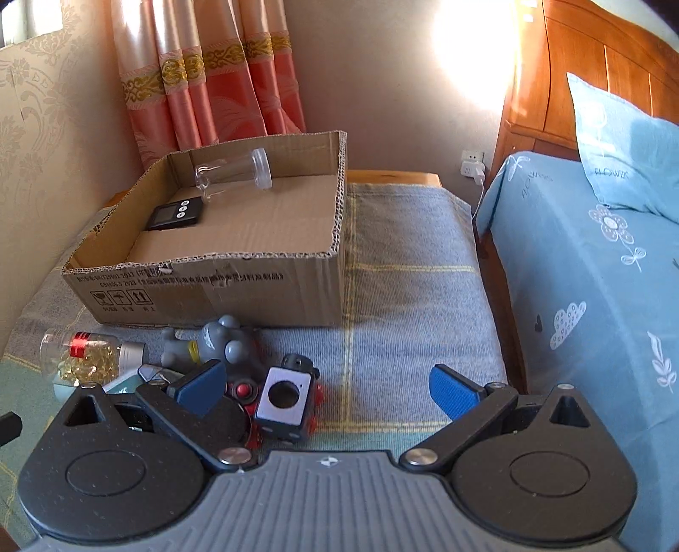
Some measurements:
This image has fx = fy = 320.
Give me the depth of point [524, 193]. Seen from the camera, point [524, 193] lies at a depth of 69.2 cm.
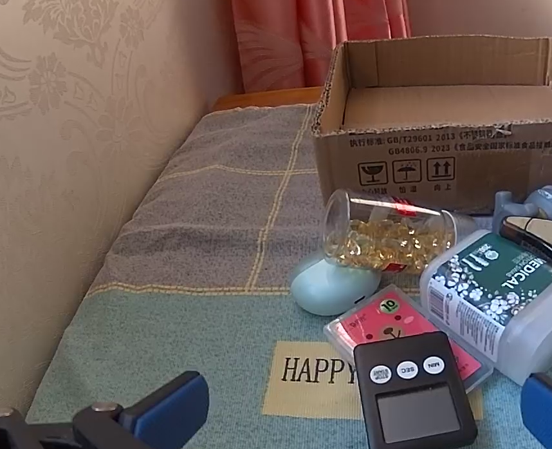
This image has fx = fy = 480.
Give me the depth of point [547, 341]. Seen from the camera, point [547, 341] lies at a depth of 20.0 cm.
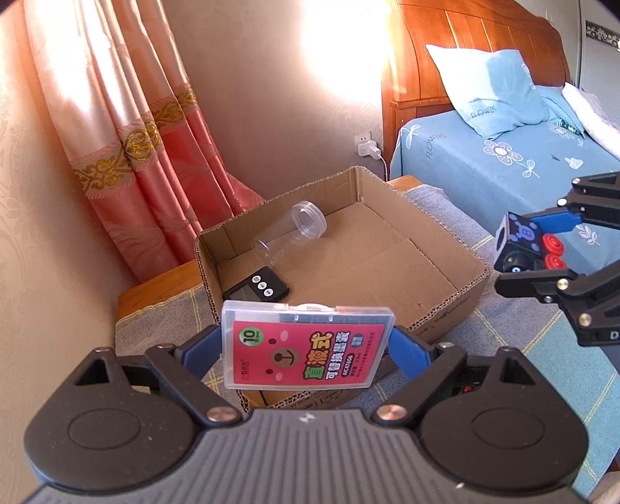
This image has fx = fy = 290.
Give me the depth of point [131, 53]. Seen from the camera, point [131, 53] lies at a depth of 35.6 cm.
